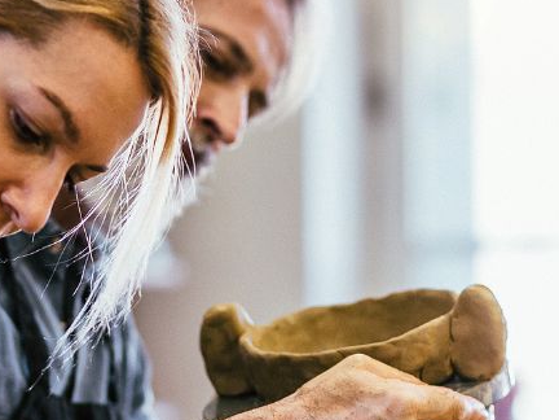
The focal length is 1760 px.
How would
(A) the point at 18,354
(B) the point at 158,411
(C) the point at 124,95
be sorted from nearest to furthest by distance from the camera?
(C) the point at 124,95, (A) the point at 18,354, (B) the point at 158,411

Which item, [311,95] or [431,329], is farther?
[311,95]

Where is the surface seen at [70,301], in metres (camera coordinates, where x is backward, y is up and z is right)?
(-2.21, -0.11, -0.26)

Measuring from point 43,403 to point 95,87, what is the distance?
725 mm

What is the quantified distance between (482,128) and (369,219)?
0.39 meters

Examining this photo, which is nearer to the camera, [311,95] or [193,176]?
[193,176]

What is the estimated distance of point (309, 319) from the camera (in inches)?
73.4

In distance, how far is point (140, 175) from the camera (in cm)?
173

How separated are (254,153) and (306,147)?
132 mm

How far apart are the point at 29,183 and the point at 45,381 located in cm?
70

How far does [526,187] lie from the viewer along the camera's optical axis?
15.5ft

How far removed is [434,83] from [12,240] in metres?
2.86

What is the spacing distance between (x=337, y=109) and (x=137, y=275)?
2.87m

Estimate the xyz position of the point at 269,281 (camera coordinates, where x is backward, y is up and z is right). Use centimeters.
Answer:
(-444, -18, -2)

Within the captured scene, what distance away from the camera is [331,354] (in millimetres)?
1672

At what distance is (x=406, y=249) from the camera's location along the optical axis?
4.81 m

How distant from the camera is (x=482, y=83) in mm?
4781

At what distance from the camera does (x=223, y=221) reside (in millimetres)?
4479

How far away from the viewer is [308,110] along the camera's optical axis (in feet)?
14.6

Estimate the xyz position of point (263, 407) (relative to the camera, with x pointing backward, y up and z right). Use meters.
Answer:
(-1.66, -0.19, -0.02)

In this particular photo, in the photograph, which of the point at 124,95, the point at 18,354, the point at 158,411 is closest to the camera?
the point at 124,95

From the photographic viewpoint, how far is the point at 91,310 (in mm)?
2111

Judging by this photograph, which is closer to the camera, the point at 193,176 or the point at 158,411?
the point at 193,176
